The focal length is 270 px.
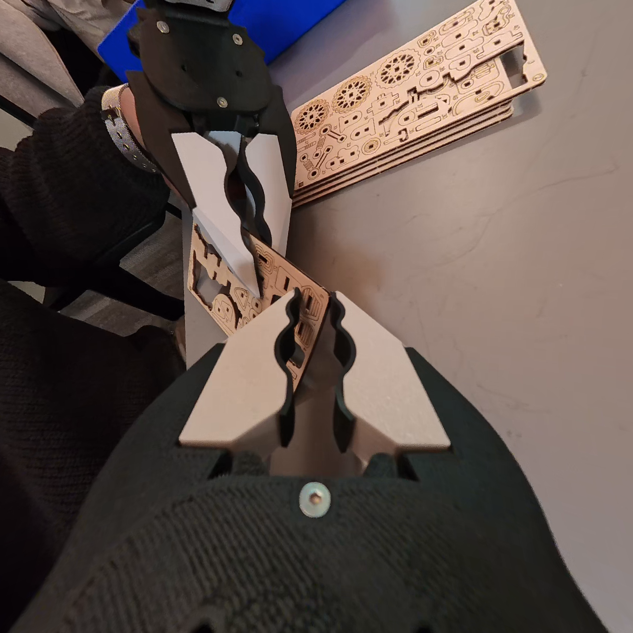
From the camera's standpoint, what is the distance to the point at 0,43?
60.7 cm

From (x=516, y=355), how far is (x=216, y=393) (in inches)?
5.53

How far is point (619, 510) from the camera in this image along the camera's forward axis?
4.14 inches

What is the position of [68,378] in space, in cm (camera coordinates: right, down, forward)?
(-22.9, 5.7, 24.5)

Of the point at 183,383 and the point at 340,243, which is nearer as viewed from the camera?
the point at 183,383

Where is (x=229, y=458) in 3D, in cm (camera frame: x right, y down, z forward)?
(-2.1, 3.3, 6.3)

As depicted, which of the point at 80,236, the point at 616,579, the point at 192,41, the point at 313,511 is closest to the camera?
the point at 313,511

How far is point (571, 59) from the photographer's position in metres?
0.155

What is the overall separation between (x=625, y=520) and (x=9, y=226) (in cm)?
50.2

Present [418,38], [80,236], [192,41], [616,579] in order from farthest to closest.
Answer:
[80,236]
[418,38]
[192,41]
[616,579]

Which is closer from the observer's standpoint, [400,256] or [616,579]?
[616,579]

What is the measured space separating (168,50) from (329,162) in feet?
0.369

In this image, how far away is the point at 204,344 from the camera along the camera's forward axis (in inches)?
9.32

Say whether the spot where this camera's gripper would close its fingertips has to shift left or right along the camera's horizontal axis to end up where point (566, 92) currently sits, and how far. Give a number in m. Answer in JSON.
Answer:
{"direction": "right", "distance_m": 0.143}

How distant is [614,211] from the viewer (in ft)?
0.424

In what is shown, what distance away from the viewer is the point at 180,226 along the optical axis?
1581 millimetres

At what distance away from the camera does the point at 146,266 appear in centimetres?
162.6

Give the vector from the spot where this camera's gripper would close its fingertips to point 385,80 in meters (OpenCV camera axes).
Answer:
(0.052, -0.165, 0.049)

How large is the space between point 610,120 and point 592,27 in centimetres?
6.7

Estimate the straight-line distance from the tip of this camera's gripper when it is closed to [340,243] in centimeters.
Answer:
6.3

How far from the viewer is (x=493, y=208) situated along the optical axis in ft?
0.509

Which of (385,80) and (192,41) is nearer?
(192,41)

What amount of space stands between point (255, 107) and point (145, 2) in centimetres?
6.9

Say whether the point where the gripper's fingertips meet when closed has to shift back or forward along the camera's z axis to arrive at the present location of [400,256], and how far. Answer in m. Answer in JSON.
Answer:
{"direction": "forward", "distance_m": 0.021}

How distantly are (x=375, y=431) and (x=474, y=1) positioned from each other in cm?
30.8

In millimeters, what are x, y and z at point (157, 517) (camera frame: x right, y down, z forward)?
(-28, 36, 47)

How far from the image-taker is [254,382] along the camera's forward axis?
7.9 centimetres
